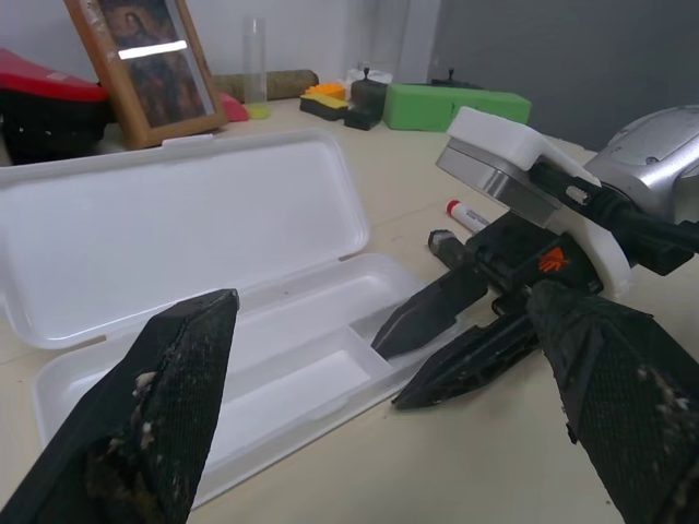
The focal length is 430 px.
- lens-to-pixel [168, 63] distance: 0.493 m
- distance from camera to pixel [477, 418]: 0.206 m
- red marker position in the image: [465, 213]
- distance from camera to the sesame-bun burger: Not visible
